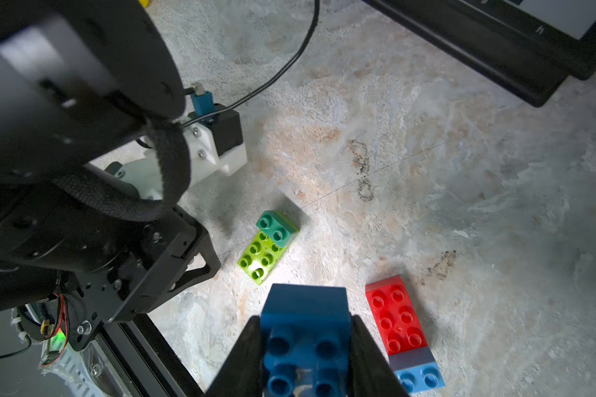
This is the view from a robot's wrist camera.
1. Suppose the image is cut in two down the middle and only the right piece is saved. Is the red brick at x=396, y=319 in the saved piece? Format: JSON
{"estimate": "yes"}
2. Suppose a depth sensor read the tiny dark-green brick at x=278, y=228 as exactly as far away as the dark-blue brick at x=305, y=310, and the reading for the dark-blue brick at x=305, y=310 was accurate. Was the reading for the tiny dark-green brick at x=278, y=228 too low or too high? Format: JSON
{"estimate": "too low"}
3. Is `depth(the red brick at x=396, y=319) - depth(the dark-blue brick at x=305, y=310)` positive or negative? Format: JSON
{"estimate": "positive"}
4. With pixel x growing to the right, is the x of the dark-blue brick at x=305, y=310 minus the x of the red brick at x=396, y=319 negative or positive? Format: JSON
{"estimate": "negative"}
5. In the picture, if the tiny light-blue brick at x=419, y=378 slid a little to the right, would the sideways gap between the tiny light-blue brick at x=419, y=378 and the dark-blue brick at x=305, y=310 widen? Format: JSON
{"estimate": "yes"}
